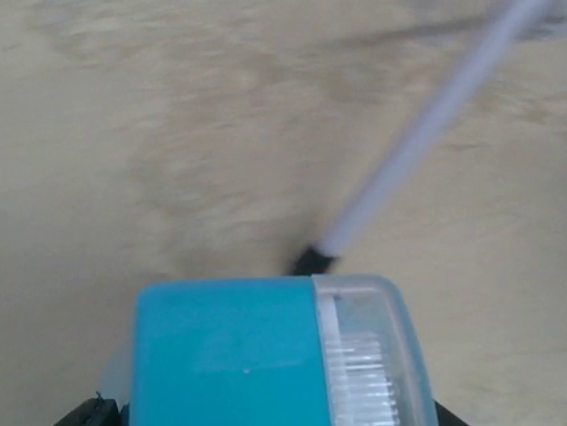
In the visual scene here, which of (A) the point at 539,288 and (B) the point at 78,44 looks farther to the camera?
(B) the point at 78,44

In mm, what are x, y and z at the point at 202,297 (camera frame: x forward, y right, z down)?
(88, -15, 15)

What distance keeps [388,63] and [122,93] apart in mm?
184

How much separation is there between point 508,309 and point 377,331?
236 mm

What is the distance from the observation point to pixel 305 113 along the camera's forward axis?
33.5cm

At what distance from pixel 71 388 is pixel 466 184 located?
261 millimetres

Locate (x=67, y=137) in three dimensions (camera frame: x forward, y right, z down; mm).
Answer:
(301, -132, -46)

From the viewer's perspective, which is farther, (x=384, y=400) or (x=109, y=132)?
(x=109, y=132)

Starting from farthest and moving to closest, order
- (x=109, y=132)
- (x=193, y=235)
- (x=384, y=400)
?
(x=109, y=132), (x=193, y=235), (x=384, y=400)

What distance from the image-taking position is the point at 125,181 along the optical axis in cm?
29.3

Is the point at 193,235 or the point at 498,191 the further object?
the point at 498,191

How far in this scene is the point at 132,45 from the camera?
34.1cm

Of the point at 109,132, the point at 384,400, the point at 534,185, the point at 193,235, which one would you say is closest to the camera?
the point at 384,400

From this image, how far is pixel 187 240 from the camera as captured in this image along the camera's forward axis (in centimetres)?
28.1

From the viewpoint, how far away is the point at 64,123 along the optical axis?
30.5 cm

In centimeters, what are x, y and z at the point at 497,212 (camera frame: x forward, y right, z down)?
(32.1, 13.3, 0.0)

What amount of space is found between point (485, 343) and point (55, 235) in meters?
0.246

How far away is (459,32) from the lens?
39.0cm

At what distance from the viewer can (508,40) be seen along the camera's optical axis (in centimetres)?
21.7

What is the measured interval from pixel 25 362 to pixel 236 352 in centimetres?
20.6

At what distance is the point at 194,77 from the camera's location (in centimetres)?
33.6

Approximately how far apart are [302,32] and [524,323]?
0.792 ft

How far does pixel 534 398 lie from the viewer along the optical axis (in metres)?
0.269
